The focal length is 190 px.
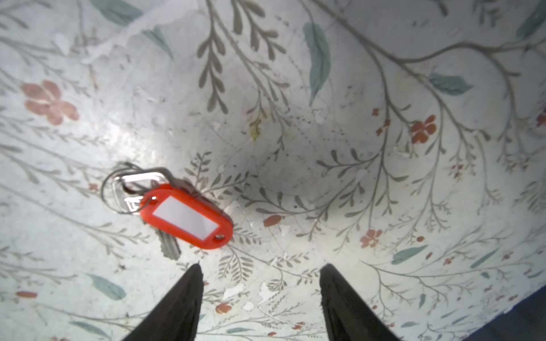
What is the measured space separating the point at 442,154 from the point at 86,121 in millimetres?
177

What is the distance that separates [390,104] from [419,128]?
0.03m

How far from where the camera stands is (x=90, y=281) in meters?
0.10

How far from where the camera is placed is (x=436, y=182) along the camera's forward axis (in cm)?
12.5

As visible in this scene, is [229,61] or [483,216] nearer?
[229,61]

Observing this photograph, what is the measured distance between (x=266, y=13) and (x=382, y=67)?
54mm

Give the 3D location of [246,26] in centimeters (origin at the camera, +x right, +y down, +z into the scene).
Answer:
(-0.6, -4.6, 6.7)

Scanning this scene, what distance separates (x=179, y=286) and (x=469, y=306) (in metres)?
0.36

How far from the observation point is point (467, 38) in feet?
0.28

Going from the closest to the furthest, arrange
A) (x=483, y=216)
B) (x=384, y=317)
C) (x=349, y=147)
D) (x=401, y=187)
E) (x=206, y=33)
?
1. (x=206, y=33)
2. (x=349, y=147)
3. (x=401, y=187)
4. (x=483, y=216)
5. (x=384, y=317)

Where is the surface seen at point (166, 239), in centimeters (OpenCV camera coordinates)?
(-5.1, 3.6, 10.1)

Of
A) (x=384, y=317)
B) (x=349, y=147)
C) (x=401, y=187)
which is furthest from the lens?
(x=384, y=317)

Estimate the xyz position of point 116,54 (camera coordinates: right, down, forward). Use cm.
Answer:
(-4.8, -3.4, 6.3)

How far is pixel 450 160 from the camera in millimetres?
118

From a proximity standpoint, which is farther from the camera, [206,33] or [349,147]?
[349,147]

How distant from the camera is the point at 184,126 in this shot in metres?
0.08

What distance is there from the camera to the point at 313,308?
0.17 meters

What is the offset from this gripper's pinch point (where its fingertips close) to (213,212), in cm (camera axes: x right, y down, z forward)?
(-2.4, -2.9, 0.1)

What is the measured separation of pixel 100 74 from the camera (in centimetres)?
6.4

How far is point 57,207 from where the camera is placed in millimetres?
81

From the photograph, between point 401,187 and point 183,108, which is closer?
point 183,108

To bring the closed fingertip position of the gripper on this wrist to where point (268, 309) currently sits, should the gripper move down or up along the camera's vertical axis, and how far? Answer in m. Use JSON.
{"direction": "down", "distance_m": 0.056}

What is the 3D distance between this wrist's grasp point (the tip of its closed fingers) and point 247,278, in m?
0.04

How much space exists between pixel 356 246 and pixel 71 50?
0.17 metres

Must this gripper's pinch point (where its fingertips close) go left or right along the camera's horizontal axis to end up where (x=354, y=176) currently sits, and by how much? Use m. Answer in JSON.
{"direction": "right", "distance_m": 0.053}

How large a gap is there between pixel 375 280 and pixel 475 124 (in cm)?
13.1

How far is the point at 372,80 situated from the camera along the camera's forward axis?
85mm
